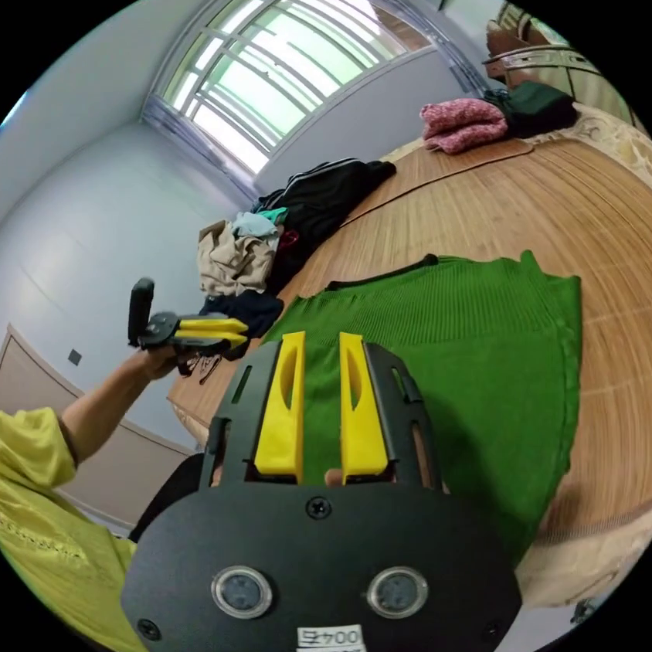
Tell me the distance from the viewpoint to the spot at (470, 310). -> 20.3 cm
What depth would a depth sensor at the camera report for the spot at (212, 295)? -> 90.8 cm
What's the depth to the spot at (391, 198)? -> 60.4 cm
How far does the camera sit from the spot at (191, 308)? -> 185.1 cm
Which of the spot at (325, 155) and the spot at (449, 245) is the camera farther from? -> the spot at (325, 155)
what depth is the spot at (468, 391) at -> 15.2 cm
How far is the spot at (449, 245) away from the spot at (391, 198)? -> 38.8 cm
